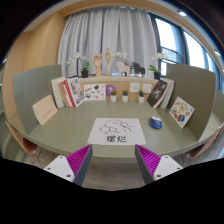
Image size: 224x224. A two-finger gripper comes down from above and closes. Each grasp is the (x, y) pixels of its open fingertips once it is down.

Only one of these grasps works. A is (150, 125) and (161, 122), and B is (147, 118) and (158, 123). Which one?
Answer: A

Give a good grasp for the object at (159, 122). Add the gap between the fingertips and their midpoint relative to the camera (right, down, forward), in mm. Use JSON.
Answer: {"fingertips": [[148, 122], [162, 124]], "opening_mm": 85, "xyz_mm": [247, 68, 451]}

